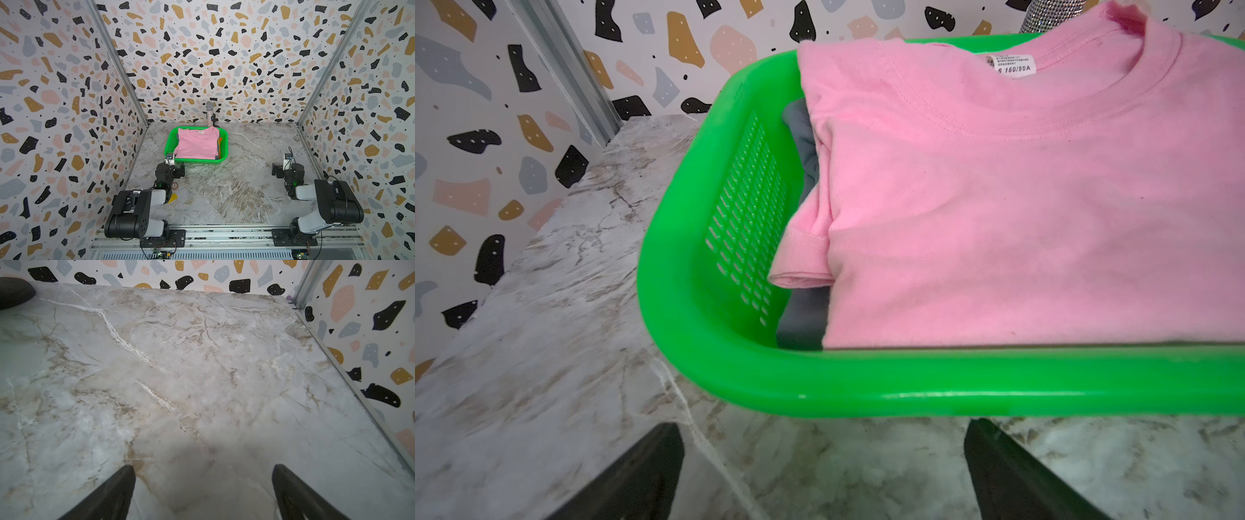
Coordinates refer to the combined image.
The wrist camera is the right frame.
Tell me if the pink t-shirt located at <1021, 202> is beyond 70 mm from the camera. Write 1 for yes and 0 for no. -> 1
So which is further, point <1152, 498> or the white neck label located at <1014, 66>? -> The white neck label located at <1014, 66>
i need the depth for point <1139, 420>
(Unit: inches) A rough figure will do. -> Approximately 6 in
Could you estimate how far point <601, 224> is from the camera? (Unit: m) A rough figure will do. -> Approximately 0.27 m
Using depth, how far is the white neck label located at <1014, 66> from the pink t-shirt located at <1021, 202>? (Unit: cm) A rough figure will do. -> Approximately 13 cm
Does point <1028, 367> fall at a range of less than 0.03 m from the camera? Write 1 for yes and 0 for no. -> 0
